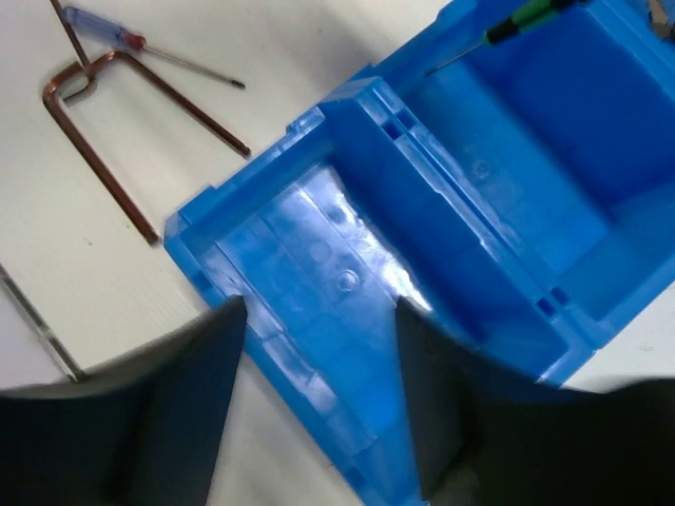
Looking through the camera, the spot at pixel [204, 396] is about 99 millimeters away.
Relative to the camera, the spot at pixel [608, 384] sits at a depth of 335 millimeters.
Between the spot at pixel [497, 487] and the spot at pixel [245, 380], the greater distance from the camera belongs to the spot at pixel [245, 380].
